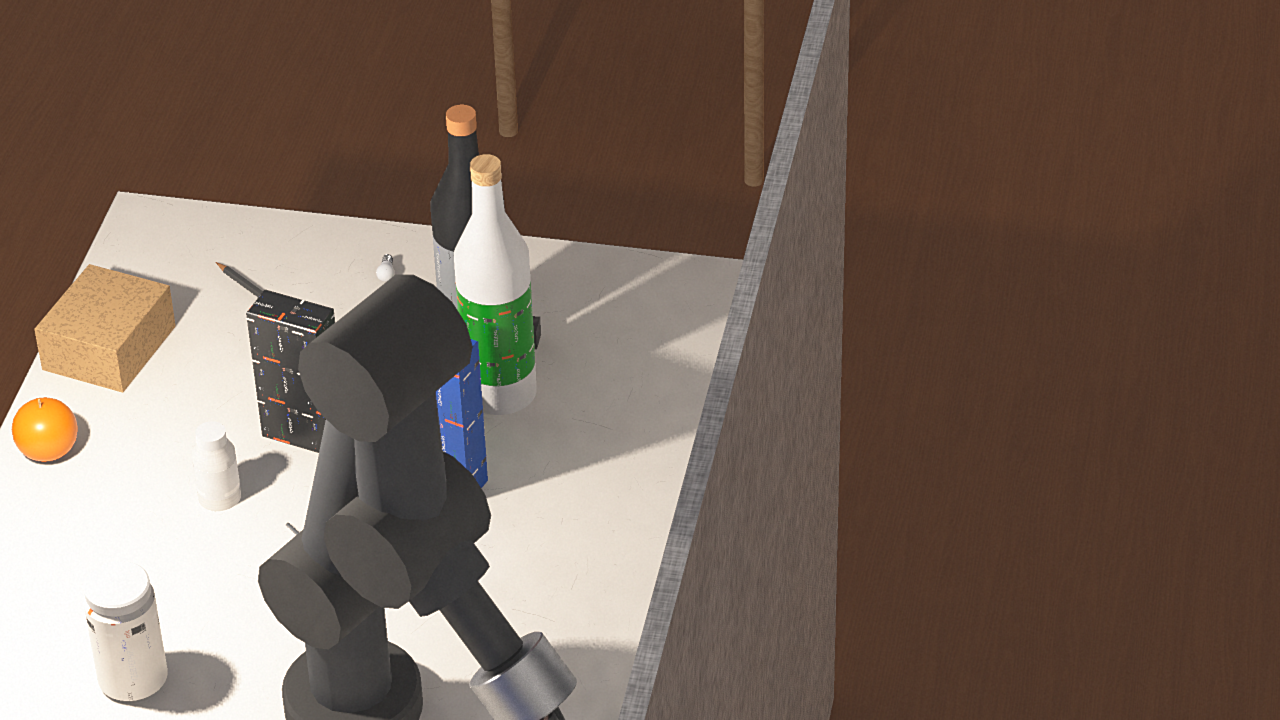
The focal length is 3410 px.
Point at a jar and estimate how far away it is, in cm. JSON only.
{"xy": [124, 631], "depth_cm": 317.4}
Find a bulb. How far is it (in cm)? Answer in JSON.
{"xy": [385, 268], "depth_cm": 368.8}
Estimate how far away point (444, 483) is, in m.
2.941
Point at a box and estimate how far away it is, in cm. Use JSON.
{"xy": [278, 366], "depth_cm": 343.7}
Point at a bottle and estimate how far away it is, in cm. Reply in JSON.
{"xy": [496, 294], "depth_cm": 342.7}
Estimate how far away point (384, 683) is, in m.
3.183
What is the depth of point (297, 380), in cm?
343.9
